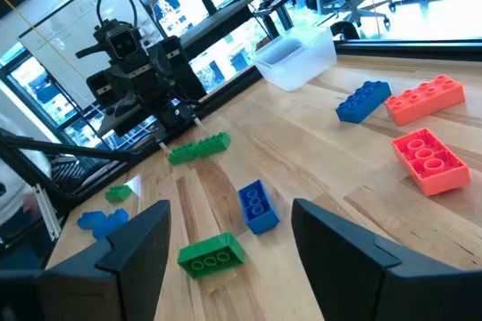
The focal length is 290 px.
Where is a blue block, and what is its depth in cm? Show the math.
Location: (371, 94)
Opposite edges: (342, 120), (385, 82)
Apparent size = √((385 - 342)² + (120 - 82)²) = 57 px
Actual size ≈ 7.3 cm
Distance from the camera = focal length · actual size / apparent size = 290 · 7.3 / 57 = 37.1 cm
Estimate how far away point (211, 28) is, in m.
1.021
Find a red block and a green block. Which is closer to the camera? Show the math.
Red block: pixel (438, 170), depth ≈ 23.0 cm
Green block: pixel (216, 254), depth ≈ 29.7 cm
Compare the depths: 23.0 < 29.7
Closer: red block
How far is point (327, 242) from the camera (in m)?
0.080
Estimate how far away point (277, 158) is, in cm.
41.8
